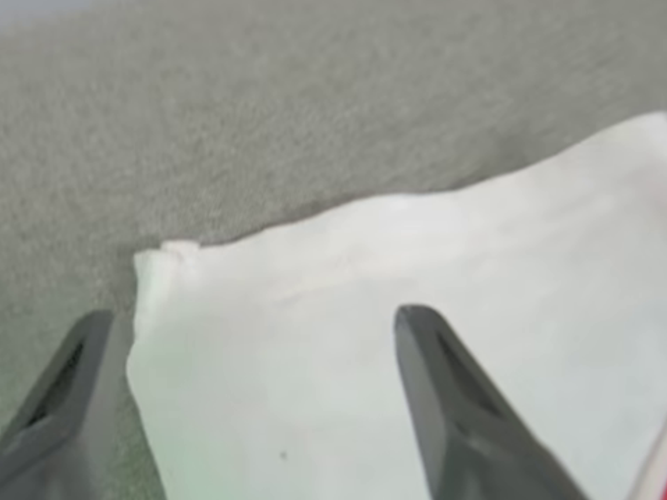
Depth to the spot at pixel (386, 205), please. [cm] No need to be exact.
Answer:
20
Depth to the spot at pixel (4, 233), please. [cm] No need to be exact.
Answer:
19
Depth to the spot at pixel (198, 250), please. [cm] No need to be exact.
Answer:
19
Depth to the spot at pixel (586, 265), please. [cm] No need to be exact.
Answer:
21
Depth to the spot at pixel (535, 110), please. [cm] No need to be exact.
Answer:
23
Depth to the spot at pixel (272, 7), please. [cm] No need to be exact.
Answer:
23
